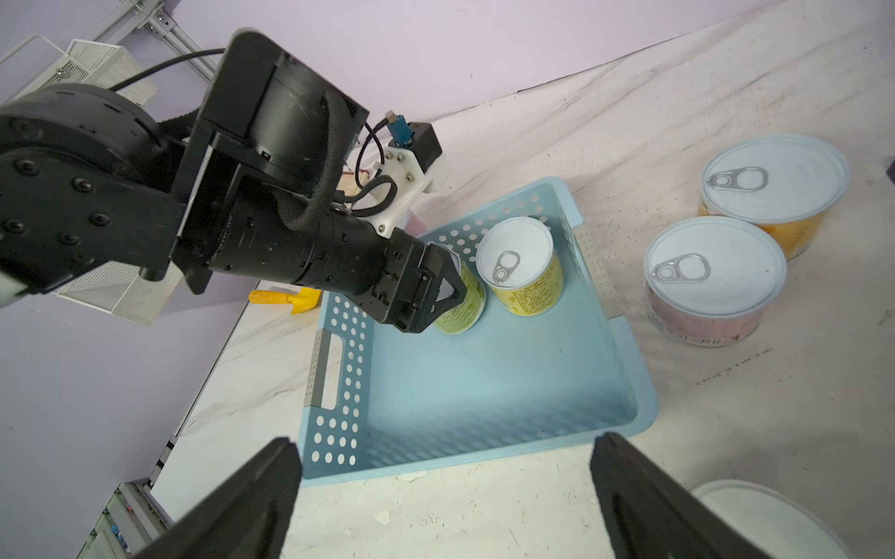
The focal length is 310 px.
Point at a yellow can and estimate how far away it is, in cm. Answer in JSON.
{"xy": [517, 261], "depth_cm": 29.5}
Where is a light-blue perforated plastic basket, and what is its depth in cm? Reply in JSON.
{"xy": [514, 387], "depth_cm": 30.3}
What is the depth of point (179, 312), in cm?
62.9
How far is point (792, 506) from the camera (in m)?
0.14
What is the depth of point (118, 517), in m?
0.53
